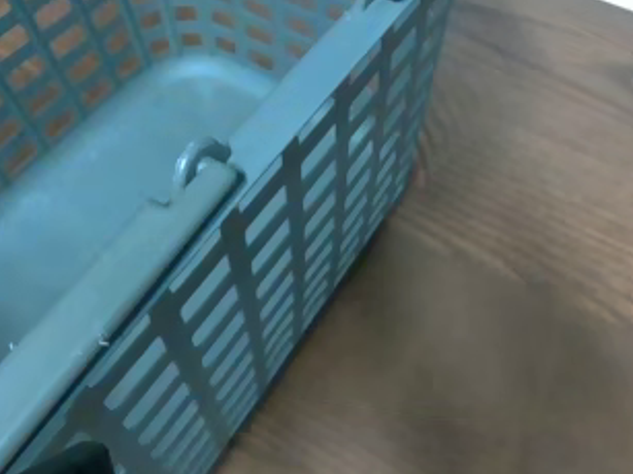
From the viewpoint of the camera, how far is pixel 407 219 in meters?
0.511

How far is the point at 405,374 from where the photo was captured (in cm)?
44.4

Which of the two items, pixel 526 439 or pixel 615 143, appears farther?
pixel 615 143

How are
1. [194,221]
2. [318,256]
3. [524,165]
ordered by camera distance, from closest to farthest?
[194,221] → [318,256] → [524,165]

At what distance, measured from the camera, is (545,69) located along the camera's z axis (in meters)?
0.593

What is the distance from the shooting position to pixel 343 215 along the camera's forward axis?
0.354m

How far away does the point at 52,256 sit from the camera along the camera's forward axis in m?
0.479

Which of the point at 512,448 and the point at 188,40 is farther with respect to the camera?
the point at 188,40

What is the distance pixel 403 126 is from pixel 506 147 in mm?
208

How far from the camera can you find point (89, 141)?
0.527m

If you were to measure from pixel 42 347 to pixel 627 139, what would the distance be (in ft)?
1.692

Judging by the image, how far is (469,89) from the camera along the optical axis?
584mm

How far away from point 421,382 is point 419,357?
0.018 meters

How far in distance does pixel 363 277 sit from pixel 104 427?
0.291 m

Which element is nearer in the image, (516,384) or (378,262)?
(516,384)

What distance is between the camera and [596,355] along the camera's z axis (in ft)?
1.441

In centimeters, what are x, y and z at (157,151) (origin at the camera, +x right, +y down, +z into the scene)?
(-11.4, -6.3, 52.3)

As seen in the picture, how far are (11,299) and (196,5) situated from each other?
24.3 centimetres

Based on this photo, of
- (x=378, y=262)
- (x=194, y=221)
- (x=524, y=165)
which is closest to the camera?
(x=194, y=221)

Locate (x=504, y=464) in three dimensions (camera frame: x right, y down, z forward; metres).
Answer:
(0.118, 0.143, 0.406)

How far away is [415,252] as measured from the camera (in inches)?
19.49

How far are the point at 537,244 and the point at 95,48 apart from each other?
0.348 meters

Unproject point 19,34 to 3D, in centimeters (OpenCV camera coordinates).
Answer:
(-17.9, -12.5, 45.2)
